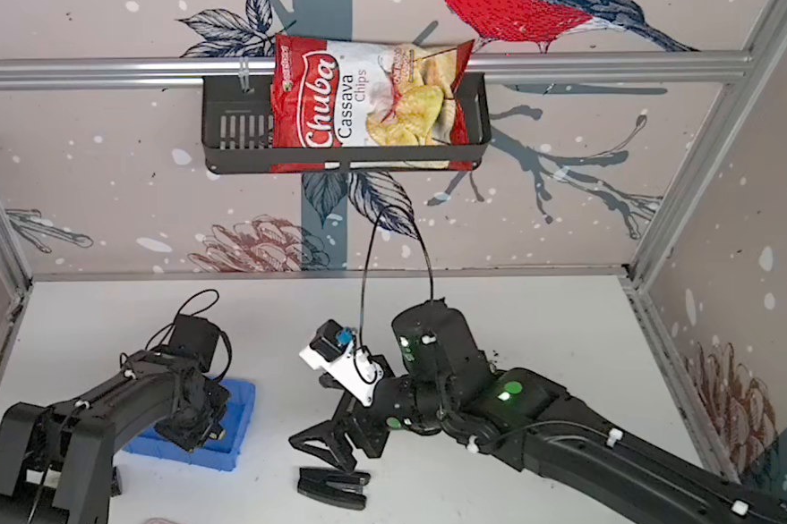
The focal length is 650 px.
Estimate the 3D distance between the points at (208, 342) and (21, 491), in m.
0.347
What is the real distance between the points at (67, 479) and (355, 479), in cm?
50.8
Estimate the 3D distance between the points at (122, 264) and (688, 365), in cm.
104.9
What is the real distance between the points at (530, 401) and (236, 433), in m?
0.487
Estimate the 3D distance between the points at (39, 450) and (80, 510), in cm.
8.1
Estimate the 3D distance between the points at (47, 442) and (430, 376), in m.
0.352
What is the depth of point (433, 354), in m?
0.608
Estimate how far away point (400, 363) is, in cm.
109.7
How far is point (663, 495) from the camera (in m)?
0.484
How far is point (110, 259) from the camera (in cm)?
125.2
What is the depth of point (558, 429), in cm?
54.5
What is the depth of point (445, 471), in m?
0.965
